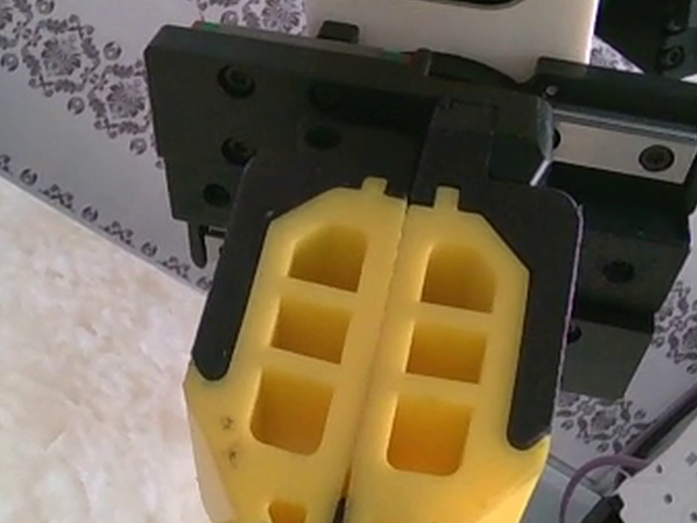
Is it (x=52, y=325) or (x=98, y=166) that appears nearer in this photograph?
(x=52, y=325)

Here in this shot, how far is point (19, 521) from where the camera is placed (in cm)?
38.3

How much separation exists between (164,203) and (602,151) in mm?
609

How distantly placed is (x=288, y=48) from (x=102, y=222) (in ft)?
2.017

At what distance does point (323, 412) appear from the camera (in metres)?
0.114

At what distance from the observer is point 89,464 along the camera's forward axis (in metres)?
0.441

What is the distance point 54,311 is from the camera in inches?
20.51

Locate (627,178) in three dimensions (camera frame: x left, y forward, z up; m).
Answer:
(-0.051, 0.150, 0.015)

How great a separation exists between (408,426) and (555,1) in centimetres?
7.4

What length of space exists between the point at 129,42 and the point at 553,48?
22.19 inches

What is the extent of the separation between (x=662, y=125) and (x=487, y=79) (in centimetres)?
3.2

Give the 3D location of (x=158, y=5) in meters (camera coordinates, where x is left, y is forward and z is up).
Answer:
(0.149, 0.637, 0.201)

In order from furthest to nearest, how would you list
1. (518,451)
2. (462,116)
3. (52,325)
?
(52,325) > (462,116) > (518,451)

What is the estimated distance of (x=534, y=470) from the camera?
107mm

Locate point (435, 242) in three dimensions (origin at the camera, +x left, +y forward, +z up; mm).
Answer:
(-13, 120, 3)

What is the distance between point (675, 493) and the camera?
0.488 metres

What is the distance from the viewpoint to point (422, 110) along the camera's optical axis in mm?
136

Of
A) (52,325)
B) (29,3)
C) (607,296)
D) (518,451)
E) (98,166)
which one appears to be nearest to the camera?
(518,451)

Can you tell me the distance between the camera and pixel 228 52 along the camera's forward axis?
13.9 cm

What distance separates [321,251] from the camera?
124 mm

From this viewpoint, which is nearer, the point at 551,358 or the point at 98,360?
the point at 551,358

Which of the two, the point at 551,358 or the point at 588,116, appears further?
the point at 588,116

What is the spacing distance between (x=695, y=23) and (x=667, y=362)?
28.53 inches
